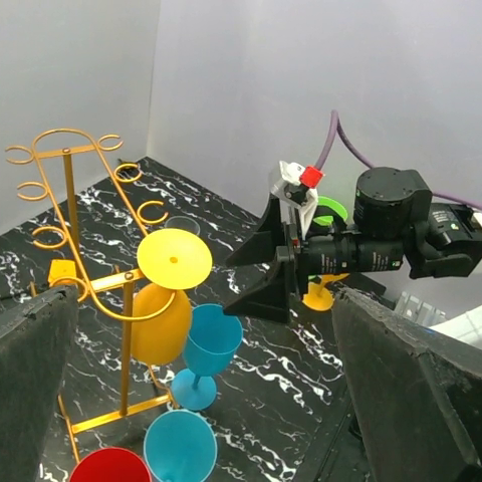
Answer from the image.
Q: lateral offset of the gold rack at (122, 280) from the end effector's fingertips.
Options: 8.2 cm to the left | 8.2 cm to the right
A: 8.2 cm to the left
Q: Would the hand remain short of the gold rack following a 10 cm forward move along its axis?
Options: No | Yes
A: Yes
